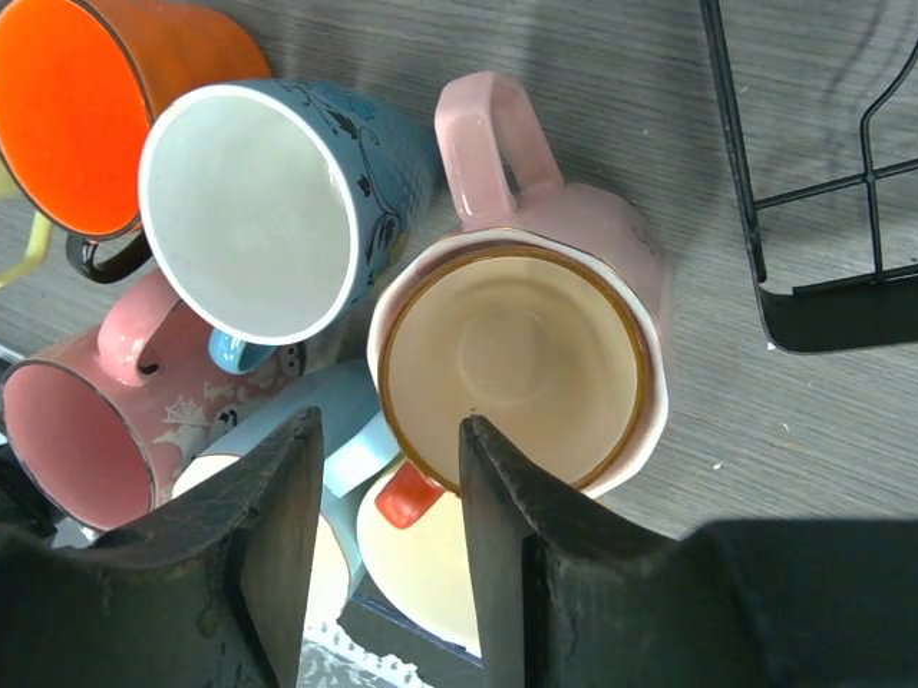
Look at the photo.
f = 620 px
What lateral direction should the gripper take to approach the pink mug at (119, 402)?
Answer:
left
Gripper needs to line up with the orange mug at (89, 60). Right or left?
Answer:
left
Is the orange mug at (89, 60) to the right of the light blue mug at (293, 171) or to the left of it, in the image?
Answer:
left
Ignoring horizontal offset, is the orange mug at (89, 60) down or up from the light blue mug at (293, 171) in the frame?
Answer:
up
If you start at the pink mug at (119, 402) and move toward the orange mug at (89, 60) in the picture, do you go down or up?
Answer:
up
